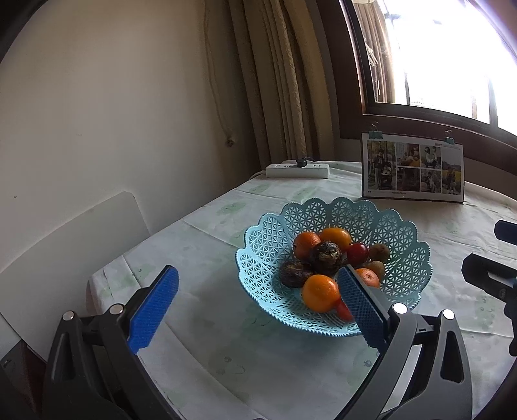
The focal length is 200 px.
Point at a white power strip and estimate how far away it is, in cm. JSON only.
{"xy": [311, 169], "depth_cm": 52.9}
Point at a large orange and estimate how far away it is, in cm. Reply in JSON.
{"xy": [320, 293], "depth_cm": 17.0}
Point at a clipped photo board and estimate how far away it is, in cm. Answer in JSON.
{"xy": [401, 166], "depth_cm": 34.3}
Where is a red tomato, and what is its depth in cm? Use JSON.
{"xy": [358, 253], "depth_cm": 21.9}
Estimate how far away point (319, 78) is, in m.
0.65
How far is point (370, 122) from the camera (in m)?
0.69
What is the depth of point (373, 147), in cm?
36.0
